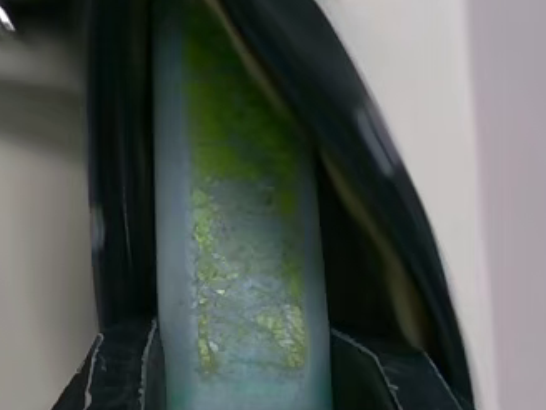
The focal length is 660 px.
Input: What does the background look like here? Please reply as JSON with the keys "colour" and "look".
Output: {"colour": "off-white", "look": "plain and blurry"}
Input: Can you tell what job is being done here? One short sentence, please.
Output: No, the task isn't clear from this close-up view.
Input: Need depth of the spot at x=392, y=305 from the camera. (Unit: centimeters) Reply in plain English.
Output: The scene depth at the spot at x=392, y=305 is 9.4cm.
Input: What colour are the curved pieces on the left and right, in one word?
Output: Black
Input: If I'm looking through this camera, how far away is the spot near x=240, y=285, in centimeters? Reply in plain English.
Output: Along the camera's viewing axis, the spot near x=240, y=285 is 9.4cm out.
